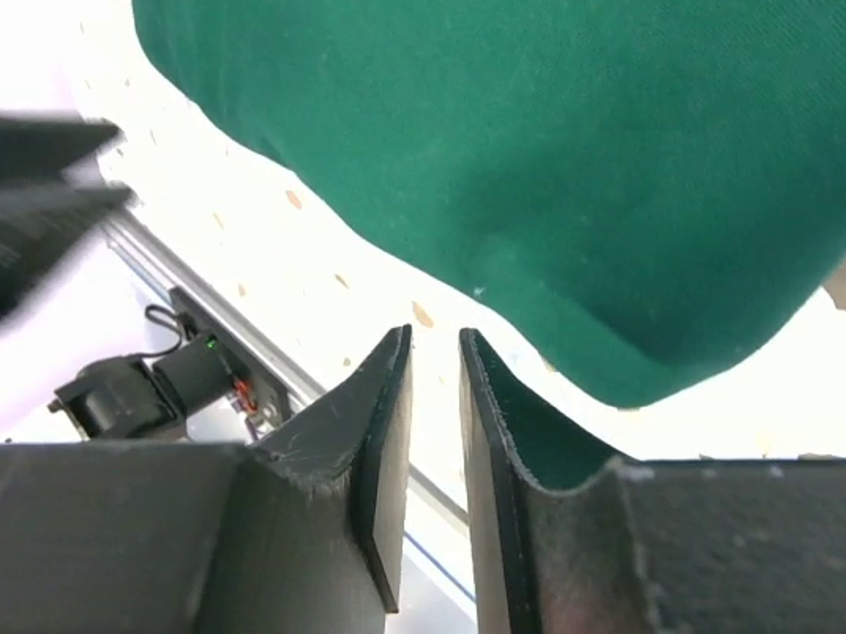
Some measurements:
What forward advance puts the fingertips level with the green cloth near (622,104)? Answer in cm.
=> 2.1 cm.
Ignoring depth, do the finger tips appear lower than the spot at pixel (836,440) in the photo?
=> No.
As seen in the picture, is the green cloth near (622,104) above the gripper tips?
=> Yes.
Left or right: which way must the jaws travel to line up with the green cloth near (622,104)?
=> Right.
